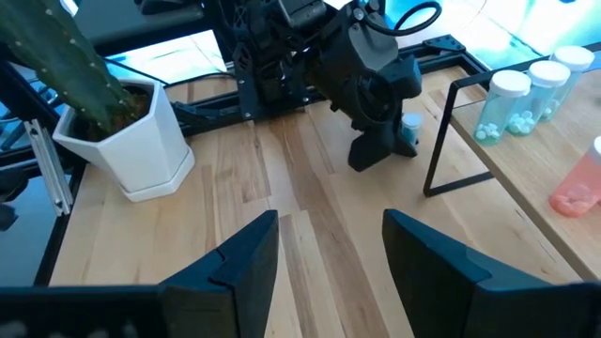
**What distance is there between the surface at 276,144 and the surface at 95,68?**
Roughly 26.7 cm.

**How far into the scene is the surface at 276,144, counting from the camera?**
Roughly 51.4 cm from the viewpoint.

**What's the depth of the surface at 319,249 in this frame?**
38.5 cm from the camera.

